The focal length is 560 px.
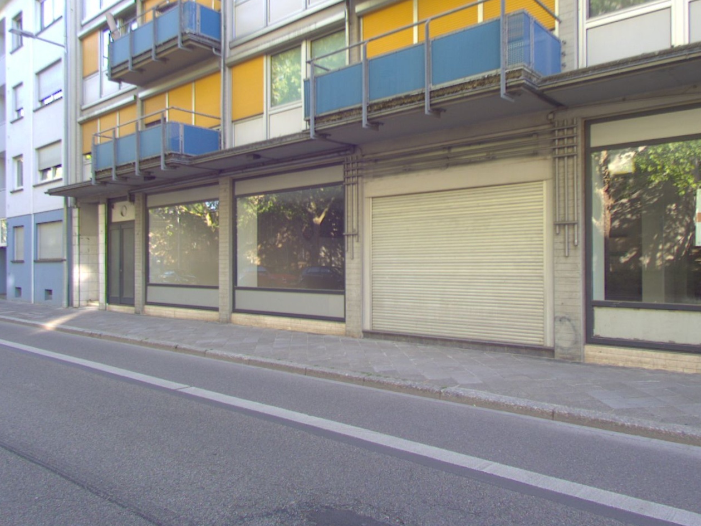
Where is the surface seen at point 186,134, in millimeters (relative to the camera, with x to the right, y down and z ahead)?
(-3705, -2830, 12413)

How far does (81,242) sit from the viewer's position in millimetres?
18279

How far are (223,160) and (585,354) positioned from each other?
7.83 metres

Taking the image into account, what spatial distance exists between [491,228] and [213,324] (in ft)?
23.9

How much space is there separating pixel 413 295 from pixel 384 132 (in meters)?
2.77

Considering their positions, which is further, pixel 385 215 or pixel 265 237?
pixel 265 237

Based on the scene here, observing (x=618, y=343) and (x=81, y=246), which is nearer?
(x=618, y=343)

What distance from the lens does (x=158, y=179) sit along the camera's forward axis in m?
14.1

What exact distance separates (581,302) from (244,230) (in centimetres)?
802

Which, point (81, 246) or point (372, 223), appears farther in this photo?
point (81, 246)

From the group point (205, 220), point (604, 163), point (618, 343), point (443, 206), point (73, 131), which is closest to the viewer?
point (618, 343)

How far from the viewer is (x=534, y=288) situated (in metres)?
8.43

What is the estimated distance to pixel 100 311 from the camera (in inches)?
676

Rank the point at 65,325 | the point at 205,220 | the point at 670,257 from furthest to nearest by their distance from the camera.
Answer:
1. the point at 205,220
2. the point at 65,325
3. the point at 670,257

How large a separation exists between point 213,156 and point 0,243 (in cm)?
1682

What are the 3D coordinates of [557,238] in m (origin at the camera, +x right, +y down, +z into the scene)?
(2.98, -0.34, 8.12)

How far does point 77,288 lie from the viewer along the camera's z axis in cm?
1825

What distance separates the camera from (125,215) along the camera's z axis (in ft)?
53.8

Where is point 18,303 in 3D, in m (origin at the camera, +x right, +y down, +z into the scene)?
(-13.18, 1.57, 21.69)

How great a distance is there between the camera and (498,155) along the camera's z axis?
8766 mm

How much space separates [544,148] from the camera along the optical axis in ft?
27.0

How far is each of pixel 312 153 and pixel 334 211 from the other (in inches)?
374

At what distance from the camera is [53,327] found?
14.0 m
